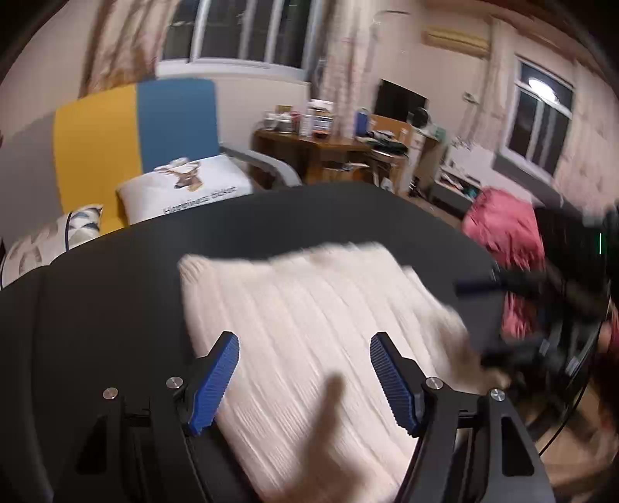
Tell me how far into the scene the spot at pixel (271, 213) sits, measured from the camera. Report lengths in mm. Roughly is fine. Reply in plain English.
Around 459 millimetres.
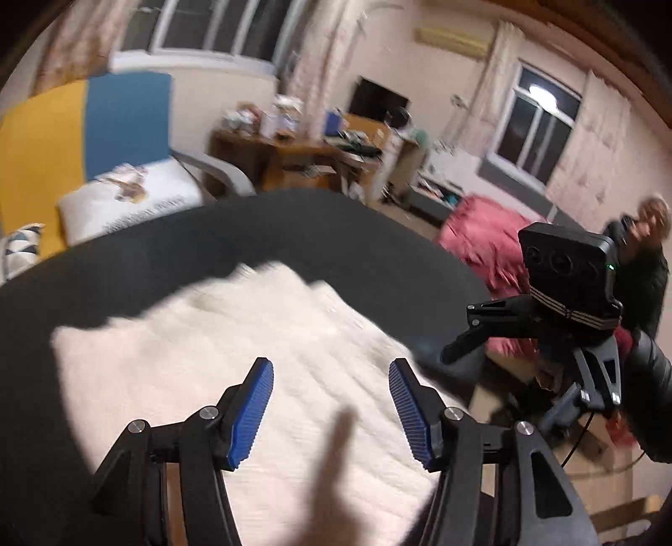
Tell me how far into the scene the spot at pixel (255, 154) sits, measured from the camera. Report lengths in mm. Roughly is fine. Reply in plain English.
Around 1253 millimetres.
